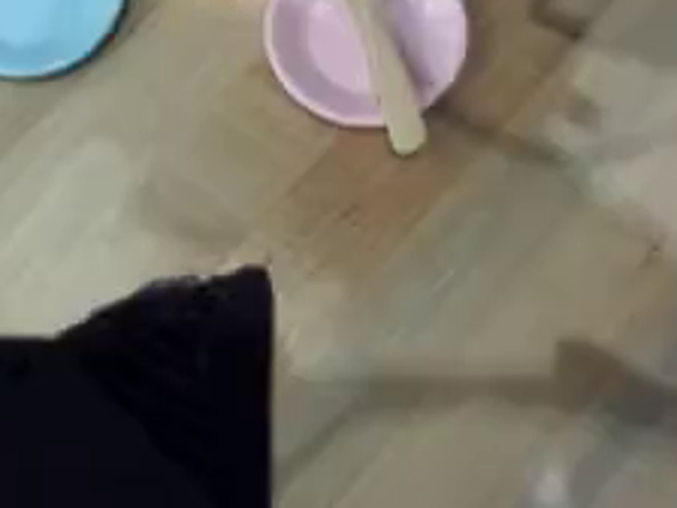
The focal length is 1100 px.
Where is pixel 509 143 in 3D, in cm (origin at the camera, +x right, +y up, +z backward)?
(6.6, 4.3, -43.4)

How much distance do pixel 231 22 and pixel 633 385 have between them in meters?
0.209

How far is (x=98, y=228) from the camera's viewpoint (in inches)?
16.49

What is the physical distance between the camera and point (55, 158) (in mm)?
424

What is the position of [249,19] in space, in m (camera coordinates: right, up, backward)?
(-0.036, 0.095, -0.440)

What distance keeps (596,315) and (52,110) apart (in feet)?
0.737

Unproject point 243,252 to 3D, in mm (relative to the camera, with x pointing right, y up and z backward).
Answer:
(-37, 1, -420)

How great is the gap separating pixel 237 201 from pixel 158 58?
0.219 feet

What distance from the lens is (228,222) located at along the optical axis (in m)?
0.422

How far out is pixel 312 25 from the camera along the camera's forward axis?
435 millimetres

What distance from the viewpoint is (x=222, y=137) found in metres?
0.429

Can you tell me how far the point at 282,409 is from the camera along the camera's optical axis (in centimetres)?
40.8

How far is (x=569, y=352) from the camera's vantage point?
418 mm

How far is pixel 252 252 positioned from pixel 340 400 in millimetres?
65

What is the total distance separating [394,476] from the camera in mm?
405

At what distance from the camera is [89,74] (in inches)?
16.99

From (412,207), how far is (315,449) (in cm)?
9.9

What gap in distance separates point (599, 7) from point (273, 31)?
13.3 cm
